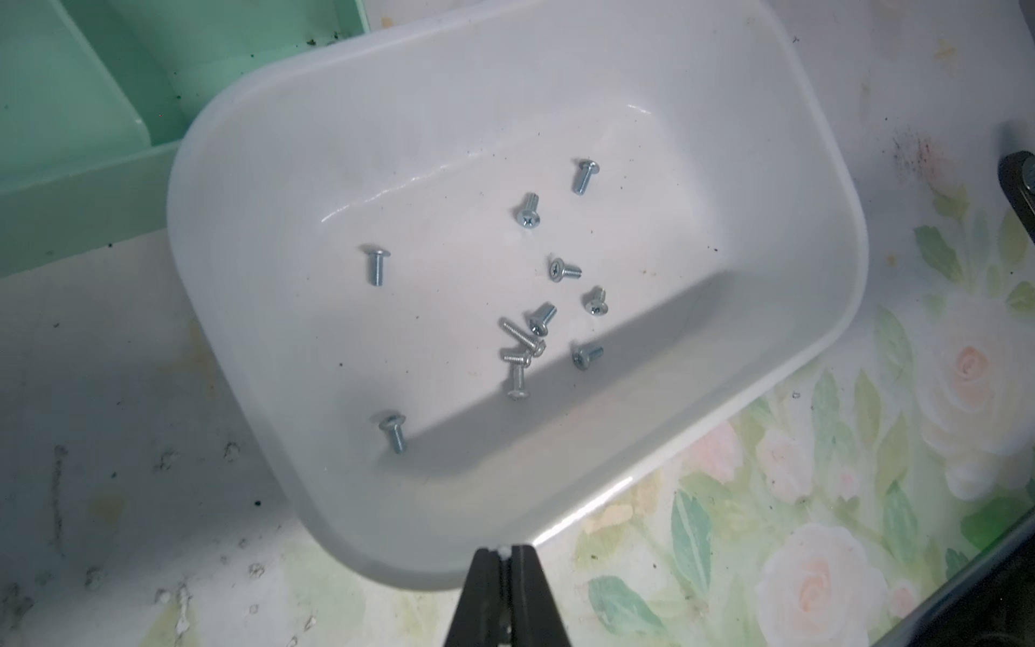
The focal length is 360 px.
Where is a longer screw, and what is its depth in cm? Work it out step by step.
Position in the image: (537, 344)
Edges: (504, 318), (542, 352)
Size in the image = sqrt((542 - 504)**2 + (352 - 318)**2) = 51 px
Real size ~ 2.5 cm
Depth = focal length * real size / size in the image = 360 * 2.5 / 51 = 17.6 cm
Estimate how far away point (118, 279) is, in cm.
15.2
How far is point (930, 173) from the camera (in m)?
0.27
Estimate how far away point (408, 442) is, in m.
0.17
